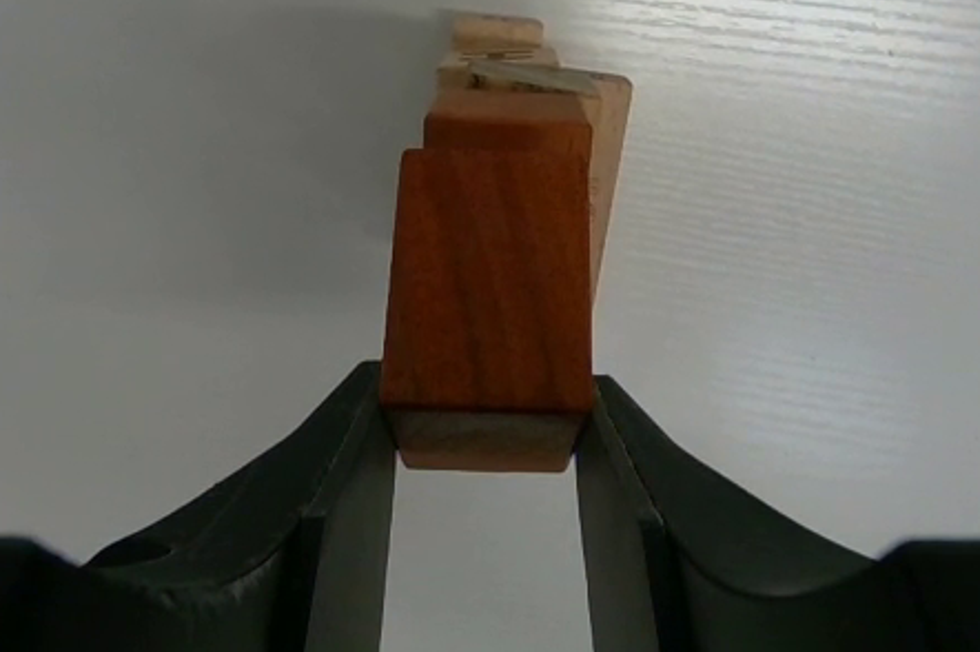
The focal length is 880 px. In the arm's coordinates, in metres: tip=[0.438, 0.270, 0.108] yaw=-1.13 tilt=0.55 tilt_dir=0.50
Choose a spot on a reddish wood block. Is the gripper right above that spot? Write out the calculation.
Reddish wood block: at (488, 386)
Spot straight below the gripper: (481, 385)
Error right in the picture ≈ 0.002 m
Error up in the picture ≈ 0.012 m
Picture right, in the arm's axes = (cos(yaw), sin(yaw)) = (cos(-1.13), sin(-1.13)) = (0.427, -0.904)
Picture up, in the arm's axes = (-sin(yaw), cos(yaw)) = (0.904, 0.427)
Move = error right × picture right + error up × picture up = 0.002 × (0.427, -0.904) + 0.012 × (0.904, 0.427) = (0.012, 0.003) m
New position = tip + move = (0.438, 0.270) + (0.012, 0.003) = (0.450, 0.273) m
Distance to move = √(0.012² + 0.003²) = 0.012 m
Lined up (within 0.02 m)? 0.012 < 0.02, so yes
